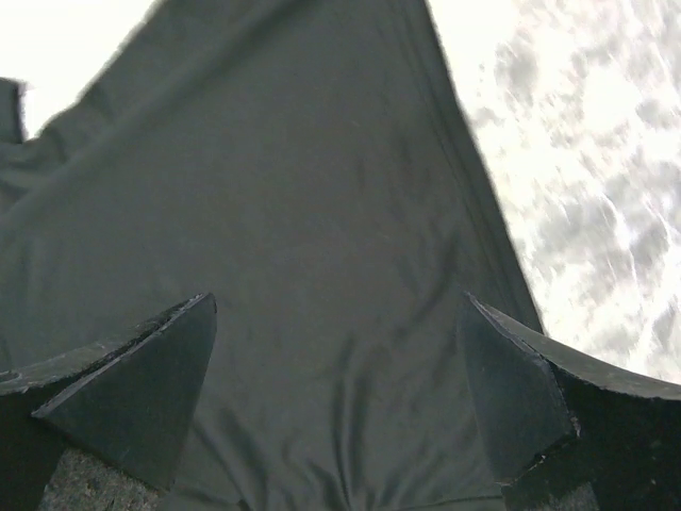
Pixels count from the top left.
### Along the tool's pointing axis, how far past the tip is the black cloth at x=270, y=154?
Roughly 6.2 in.

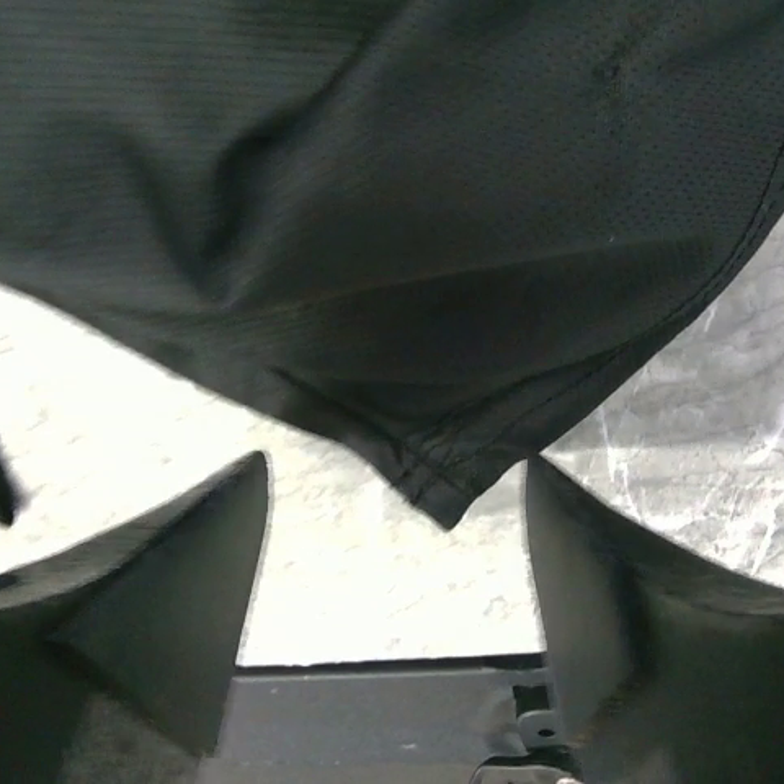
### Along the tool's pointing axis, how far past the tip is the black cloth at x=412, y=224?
Roughly 0.6 in.

